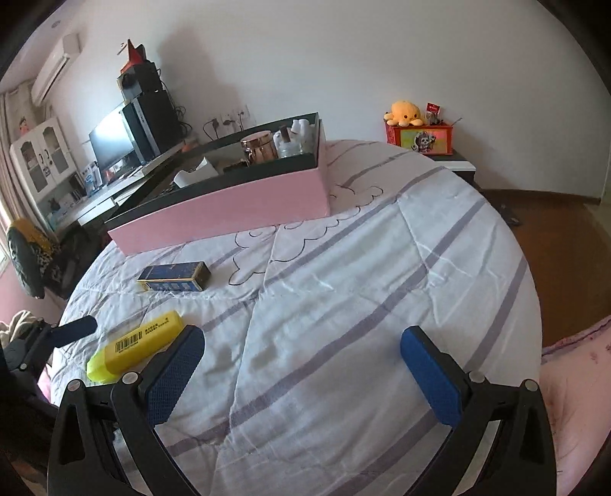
Report the depth value at the spot at x=470, y=251. Reply in plain English.
About 0.129 metres.

Can you tell me whether the spot at x=267, y=445 or the spot at x=341, y=83 is closer to the camera? Reply in plain English.
The spot at x=267, y=445 is in front.

what depth is the spot at x=121, y=170 at
Reply in plain English.
Close to 1.256 metres.

Please identify which of the spot at x=333, y=283 and the spot at x=358, y=322 is nearest the camera. Reply in plain English.
The spot at x=358, y=322 is nearer the lens.

Depth to the spot at x=402, y=203, please. Reply in plain English.
Roughly 0.184 metres from the viewpoint.

